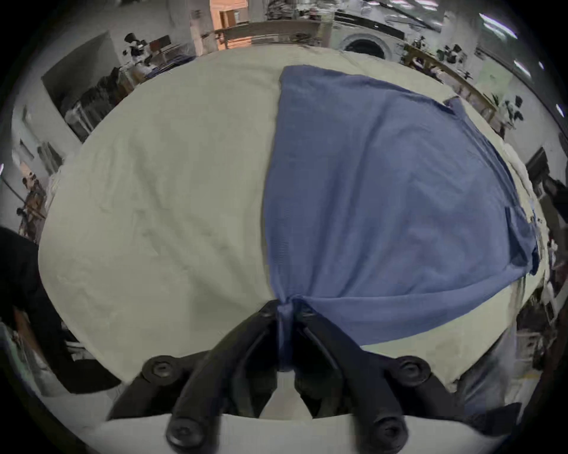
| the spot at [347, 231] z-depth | 143 millimeters |
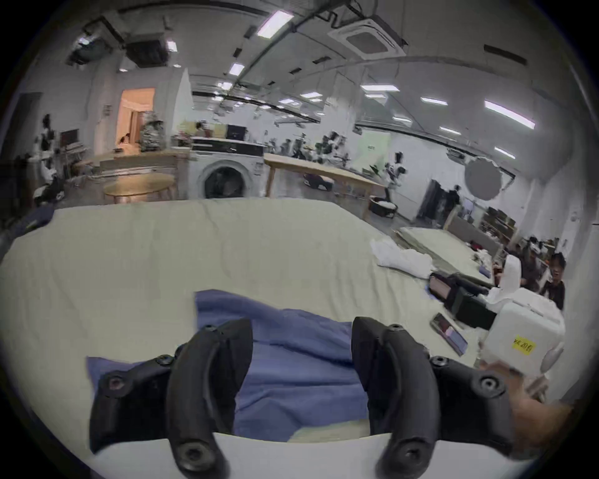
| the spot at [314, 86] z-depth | 5873 millimeters |
